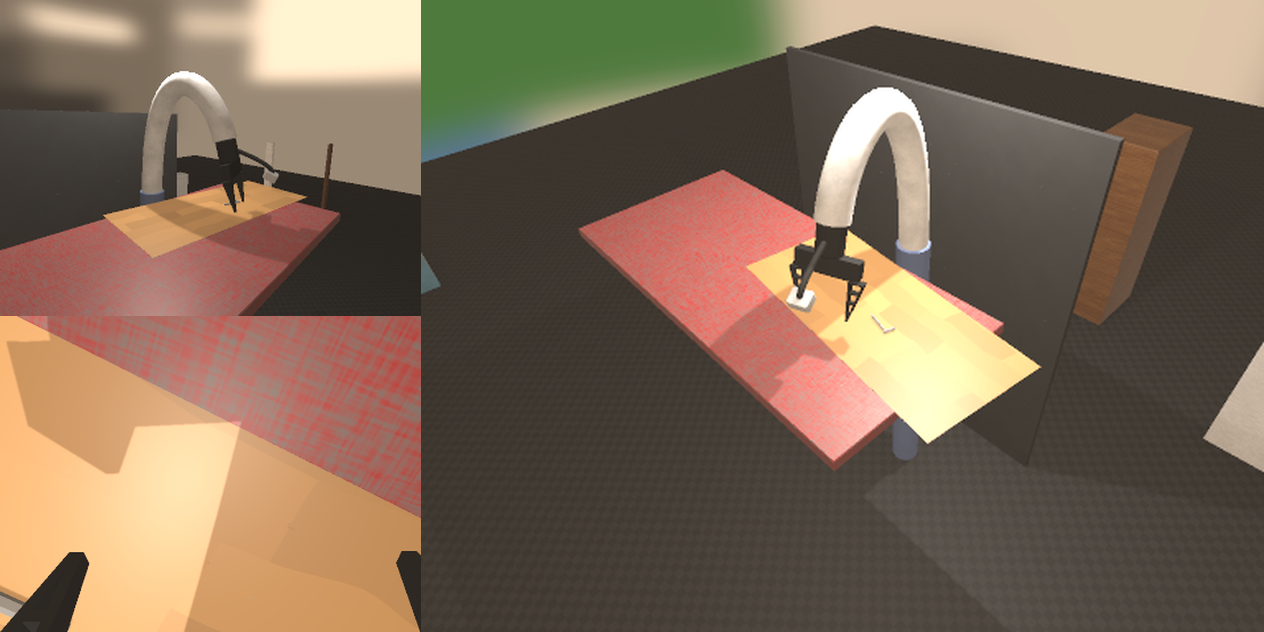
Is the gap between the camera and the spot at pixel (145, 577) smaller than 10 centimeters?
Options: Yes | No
No
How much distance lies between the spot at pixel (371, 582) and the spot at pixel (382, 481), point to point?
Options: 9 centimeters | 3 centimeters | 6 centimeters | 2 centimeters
6 centimeters
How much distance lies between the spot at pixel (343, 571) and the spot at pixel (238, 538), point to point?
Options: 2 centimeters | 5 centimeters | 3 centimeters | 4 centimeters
5 centimeters
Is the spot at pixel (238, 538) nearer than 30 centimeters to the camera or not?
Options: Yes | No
Yes
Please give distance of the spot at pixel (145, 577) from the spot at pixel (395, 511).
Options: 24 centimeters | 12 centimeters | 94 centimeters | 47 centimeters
12 centimeters
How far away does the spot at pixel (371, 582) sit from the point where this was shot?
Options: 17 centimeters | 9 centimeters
17 centimeters
